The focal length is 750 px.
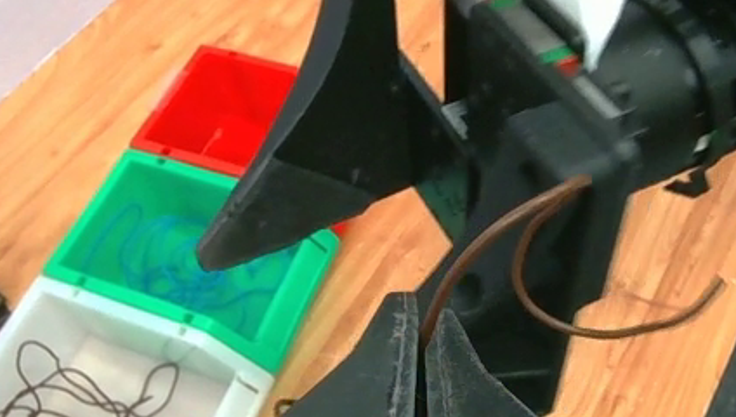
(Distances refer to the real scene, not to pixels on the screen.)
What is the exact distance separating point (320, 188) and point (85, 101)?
58.0 cm

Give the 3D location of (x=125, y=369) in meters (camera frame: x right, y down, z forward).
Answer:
(-0.185, 0.124, 0.589)

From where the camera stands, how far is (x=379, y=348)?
0.370ft

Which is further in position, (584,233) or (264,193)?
(264,193)

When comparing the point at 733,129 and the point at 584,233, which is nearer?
the point at 584,233

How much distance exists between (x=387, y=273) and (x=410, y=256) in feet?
0.079

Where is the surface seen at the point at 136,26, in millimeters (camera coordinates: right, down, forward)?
(-241, -189, 807)

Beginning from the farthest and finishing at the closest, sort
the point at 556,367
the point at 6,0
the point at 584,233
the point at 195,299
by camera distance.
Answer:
the point at 6,0
the point at 195,299
the point at 556,367
the point at 584,233

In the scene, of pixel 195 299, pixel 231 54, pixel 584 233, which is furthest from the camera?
pixel 231 54

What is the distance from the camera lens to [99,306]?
53.9cm

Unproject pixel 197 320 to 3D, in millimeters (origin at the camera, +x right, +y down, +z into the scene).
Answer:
(-116, 77, 522)

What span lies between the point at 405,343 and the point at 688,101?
122 millimetres

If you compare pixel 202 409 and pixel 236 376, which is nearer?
pixel 236 376

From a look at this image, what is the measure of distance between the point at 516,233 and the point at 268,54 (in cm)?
64.2

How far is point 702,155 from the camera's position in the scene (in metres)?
0.206

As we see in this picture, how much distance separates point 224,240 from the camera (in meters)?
0.245

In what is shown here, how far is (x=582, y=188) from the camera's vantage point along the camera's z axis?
0.142 m

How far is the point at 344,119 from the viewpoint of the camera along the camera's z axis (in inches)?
9.16

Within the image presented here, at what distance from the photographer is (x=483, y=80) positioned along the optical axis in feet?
0.597

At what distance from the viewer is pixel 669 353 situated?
54.7cm

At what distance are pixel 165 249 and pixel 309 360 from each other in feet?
0.533

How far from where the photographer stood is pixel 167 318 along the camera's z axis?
1.724 ft

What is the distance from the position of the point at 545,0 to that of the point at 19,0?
0.702 meters
